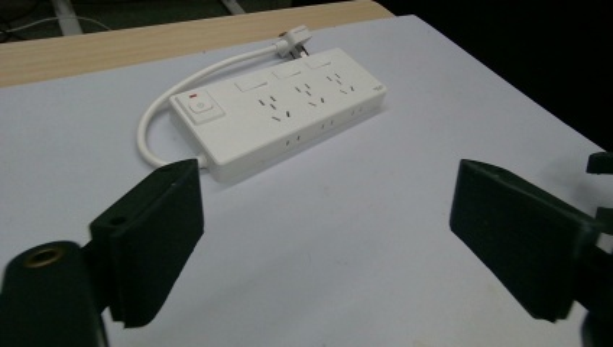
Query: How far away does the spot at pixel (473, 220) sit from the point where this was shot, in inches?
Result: I'd say 3.7 in.
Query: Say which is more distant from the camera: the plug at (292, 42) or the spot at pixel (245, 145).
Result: That would be the plug at (292, 42).
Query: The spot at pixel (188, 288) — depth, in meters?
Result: The depth is 0.205 m.
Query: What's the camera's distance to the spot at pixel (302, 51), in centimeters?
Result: It's 37.1 cm away.
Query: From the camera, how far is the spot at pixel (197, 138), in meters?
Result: Roughly 0.252 m from the viewpoint.
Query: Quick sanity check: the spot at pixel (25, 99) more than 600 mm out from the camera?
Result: no
